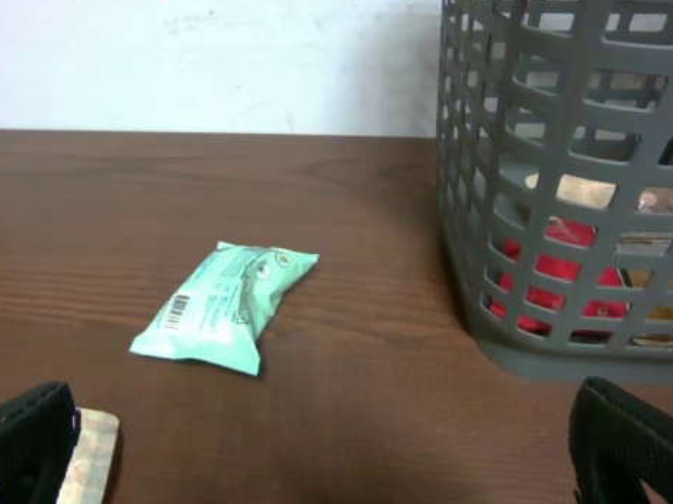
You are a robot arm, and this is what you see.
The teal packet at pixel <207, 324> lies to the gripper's left.
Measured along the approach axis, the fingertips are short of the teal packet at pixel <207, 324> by 16.9 cm.
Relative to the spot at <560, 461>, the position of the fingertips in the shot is higher.
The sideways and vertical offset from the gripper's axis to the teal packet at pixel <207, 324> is 5.6 cm left and 10.1 cm down.
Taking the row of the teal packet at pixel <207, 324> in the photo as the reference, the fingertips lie below it.
